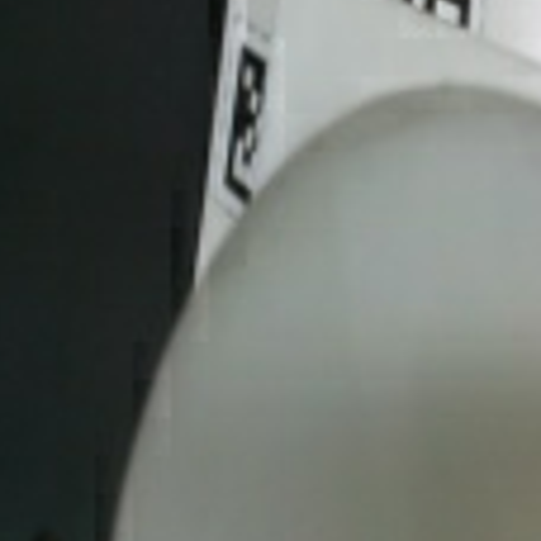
(1) what is distance of pixel column 158, row 168 to the camera
Use cm.
Solution: 19 cm from the camera.
(2) what is distance of pixel column 139, row 192 to the camera
Use cm.
Solution: 20 cm from the camera.
(3) what is distance of pixel column 125, row 135 to the camera
Use cm.
Solution: 19 cm from the camera.
(4) what is distance of pixel column 481, row 21 to the camera
Use cm.
Solution: 16 cm from the camera.
(5) what is distance of pixel column 68, row 121 to the camera
Use cm.
Solution: 20 cm from the camera.
(6) what is distance of pixel column 130, row 377 to the camera
Use cm.
Solution: 20 cm from the camera.
